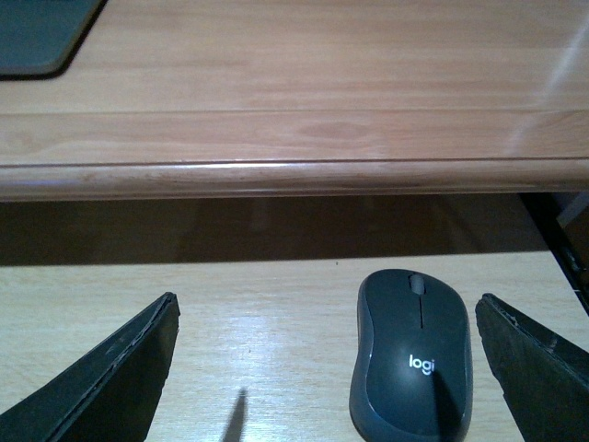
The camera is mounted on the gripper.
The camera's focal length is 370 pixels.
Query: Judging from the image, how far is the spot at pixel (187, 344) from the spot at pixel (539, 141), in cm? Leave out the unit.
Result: 23.3
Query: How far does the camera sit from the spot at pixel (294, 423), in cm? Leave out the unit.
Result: 18.3
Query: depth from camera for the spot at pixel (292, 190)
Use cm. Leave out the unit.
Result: 19.1
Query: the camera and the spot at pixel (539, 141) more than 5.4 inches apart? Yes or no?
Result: Yes
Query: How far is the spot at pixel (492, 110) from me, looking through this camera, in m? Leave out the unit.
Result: 0.227
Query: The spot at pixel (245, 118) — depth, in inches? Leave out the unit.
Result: 8.4
